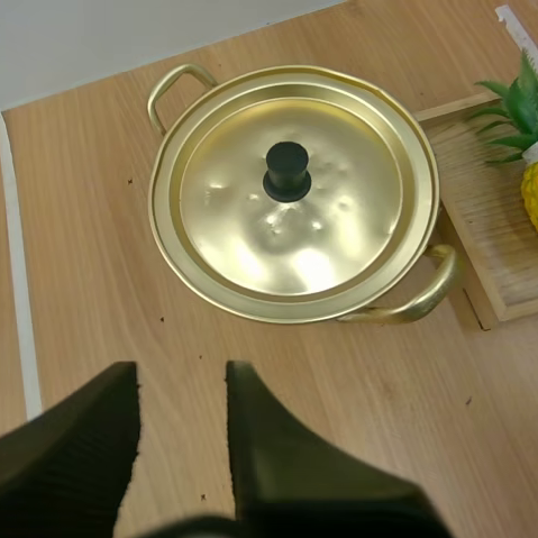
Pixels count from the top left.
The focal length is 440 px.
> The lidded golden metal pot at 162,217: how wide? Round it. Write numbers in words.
Seventeen centimetres
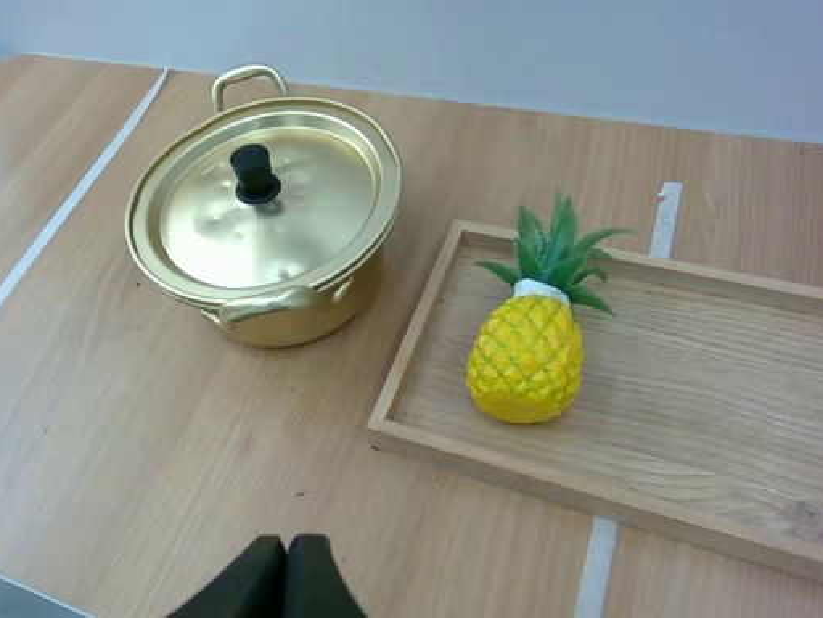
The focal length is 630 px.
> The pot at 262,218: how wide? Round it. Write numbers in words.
Seventeen centimetres
